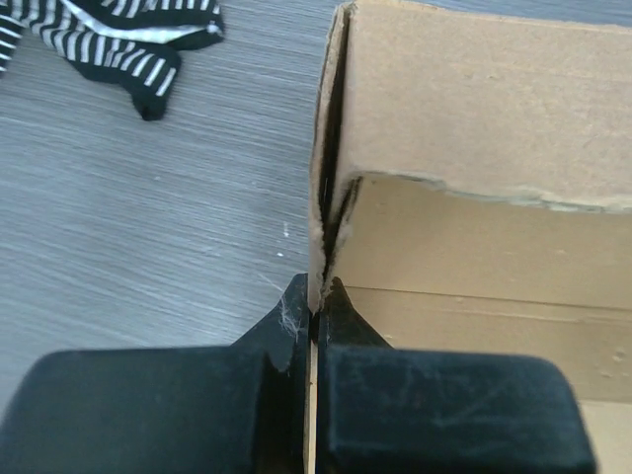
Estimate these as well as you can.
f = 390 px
The photo places the surface at <286, 39> at a depth of 28 centimetres.
The estimated depth of the surface at <99, 170> from the camera is 28 centimetres.
Looking through the camera, the surface at <223, 189> is about 27 centimetres away.
